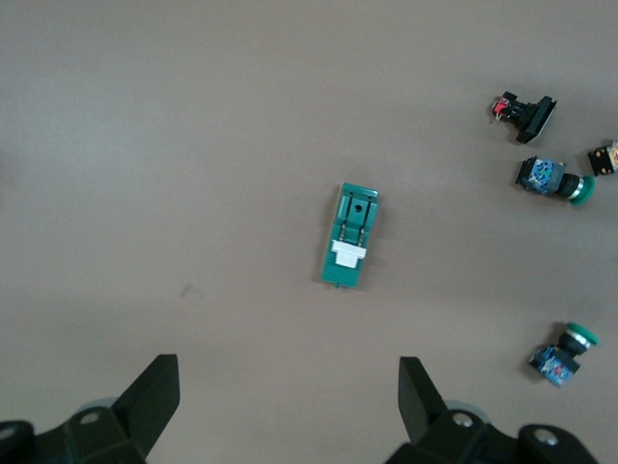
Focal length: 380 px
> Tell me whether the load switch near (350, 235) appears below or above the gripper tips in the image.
Above
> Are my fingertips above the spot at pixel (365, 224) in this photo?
No
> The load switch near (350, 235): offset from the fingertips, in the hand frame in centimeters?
Right: 5.3 cm, up: 4.0 cm and forward: 27.1 cm
